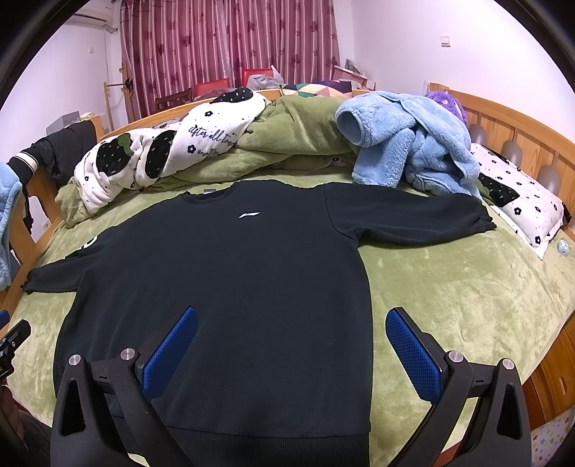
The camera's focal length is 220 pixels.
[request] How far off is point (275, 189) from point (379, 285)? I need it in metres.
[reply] The real-world distance between point (379, 285) and point (275, 189) is approximately 0.359 m.
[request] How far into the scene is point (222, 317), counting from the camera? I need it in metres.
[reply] From the viewpoint of this photo, point (222, 317) is 0.287 m away.
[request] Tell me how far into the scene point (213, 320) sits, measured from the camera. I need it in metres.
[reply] The z-distance from the camera to point (213, 320) is 0.281 m.
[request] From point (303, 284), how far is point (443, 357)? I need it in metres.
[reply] The segment joining point (303, 284) and point (443, 357) has a length of 0.267 m.
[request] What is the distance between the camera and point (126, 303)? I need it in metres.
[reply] Point (126, 303) sits 0.301 m from the camera.
